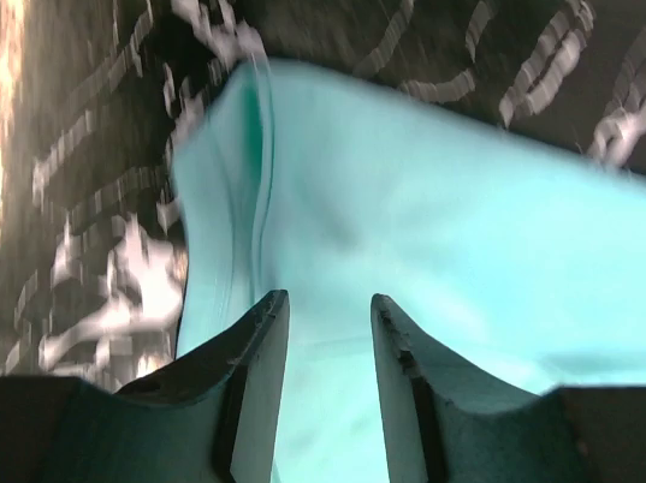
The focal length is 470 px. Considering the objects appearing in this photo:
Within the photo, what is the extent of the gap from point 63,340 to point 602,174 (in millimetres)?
215

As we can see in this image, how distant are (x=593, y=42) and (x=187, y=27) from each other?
0.446 ft

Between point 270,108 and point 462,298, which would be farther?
point 462,298

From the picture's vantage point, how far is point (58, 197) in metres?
0.130

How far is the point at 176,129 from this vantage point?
0.429ft

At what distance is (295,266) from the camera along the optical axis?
0.167 m

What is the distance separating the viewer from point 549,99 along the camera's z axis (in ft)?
0.545

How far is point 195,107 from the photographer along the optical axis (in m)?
0.130

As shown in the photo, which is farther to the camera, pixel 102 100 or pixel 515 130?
pixel 515 130

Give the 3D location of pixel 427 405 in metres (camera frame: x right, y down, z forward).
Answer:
(0.016, 0.025, 0.069)

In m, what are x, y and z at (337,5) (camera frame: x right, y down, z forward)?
(0.004, -0.065, 0.128)

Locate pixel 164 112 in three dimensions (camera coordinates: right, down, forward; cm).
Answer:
(-4.3, -3.5, 12.8)

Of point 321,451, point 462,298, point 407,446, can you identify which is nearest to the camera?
point 407,446

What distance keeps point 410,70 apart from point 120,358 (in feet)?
0.449

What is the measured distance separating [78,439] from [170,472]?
22 mm

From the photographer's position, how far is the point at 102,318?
0.154m

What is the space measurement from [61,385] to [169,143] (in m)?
0.106

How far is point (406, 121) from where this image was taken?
15.2 cm

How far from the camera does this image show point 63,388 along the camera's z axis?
0.036 metres

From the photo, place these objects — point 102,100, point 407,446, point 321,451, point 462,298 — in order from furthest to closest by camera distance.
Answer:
point 321,451 > point 462,298 > point 102,100 > point 407,446

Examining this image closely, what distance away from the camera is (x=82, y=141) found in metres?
0.125

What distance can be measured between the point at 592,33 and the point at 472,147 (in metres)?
0.056

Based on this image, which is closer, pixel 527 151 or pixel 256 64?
pixel 256 64
